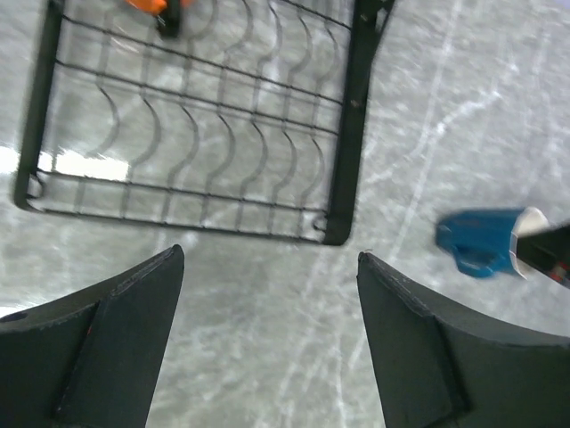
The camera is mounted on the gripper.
Pushing it away from the image centre, which direction does the blue cup near column 479, row 238 go: left or right?
(A) left
(B) right
Answer: (B)
Scanning this image left to right, as in English, would you reach the blue cup near column 479, row 238 before or after the centre?
(A) before
(B) after
Answer: (B)
